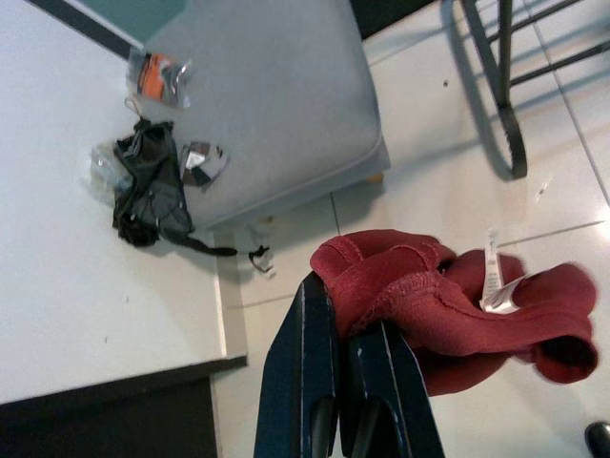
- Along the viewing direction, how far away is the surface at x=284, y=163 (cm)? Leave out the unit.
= 73.4
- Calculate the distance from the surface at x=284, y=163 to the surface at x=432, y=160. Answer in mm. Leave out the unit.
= 423
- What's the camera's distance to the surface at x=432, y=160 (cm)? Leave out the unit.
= 95.8
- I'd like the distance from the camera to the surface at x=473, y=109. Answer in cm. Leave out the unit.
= 92.5
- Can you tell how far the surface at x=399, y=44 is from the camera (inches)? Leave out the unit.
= 41.6
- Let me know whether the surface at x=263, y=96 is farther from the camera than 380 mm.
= yep
